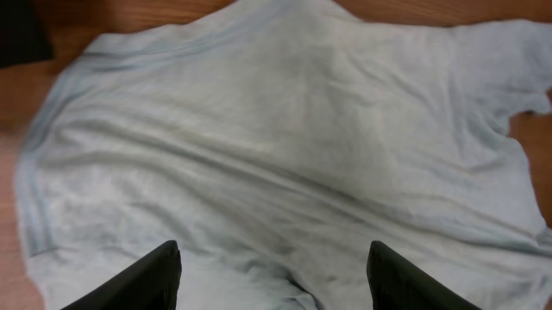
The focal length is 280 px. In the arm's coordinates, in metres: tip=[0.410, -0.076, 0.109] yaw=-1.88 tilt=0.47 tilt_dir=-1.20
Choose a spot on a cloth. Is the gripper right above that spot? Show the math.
Cloth: pixel (274, 133)
Spot straight below the gripper: (214, 174)
Error right in the picture ≈ 0.047 m
Error up in the picture ≈ 0.029 m
Picture right, in the arm's axes = (cos(yaw), sin(yaw)) = (cos(-1.88), sin(-1.88)) = (-0.304, -0.953)
Picture up, in the arm's axes = (-sin(yaw), cos(yaw)) = (0.953, -0.304)
Move = error right × picture right + error up × picture up = 0.047 × (-0.304, -0.953) + 0.029 × (0.953, -0.304) = (0.013, -0.054) m
New position = tip + move = (0.410, -0.076) + (0.013, -0.054) = (0.423, -0.130) m
Distance to move = √(0.013² + (-0.054)²) = 0.056 m
Lined up (within 0.02 m)? 0.056 ≥ 0.02, so no
